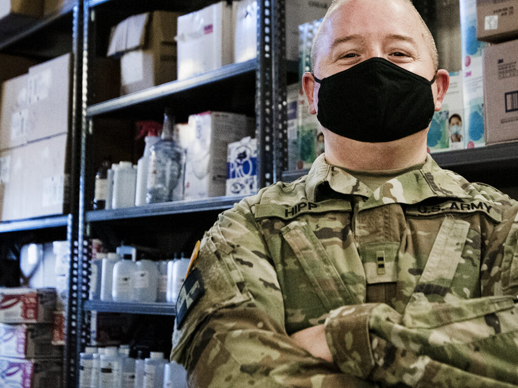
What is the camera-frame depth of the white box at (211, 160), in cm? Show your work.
Opposite edges: (214, 111), (214, 196)
Real size parallel to the image plane ≈ 26.4 cm
Apparent size = 196 - 111 = 85 px
Focal length ≈ 990 px
Depth = focal length · real size / apparent size = 990 · 26.4 / 85 = 307.5 cm
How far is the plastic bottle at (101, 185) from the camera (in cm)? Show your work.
Opposite edges: (104, 160), (100, 209)
Real size parallel to the image plane ≈ 17.7 cm
Apparent size = √((104 - 100)² + (209 - 160)²) = 49 px
Depth = focal length · real size / apparent size = 990 · 17.7 / 49 = 357.6 cm
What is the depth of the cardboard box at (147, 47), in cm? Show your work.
Opposite edges: (143, 13), (143, 89)
Real size parallel to the image plane ≈ 26.3 cm
Apparent size = 89 - 13 = 76 px
Depth = focal length · real size / apparent size = 990 · 26.3 / 76 = 342.6 cm
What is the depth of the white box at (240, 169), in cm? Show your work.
Opposite edges: (245, 137), (244, 195)
Real size parallel to the image plane ≈ 17.1 cm
Apparent size = √((245 - 244)² + (195 - 137)²) = 58 px
Depth = focal length · real size / apparent size = 990 · 17.1 / 58 = 291.9 cm
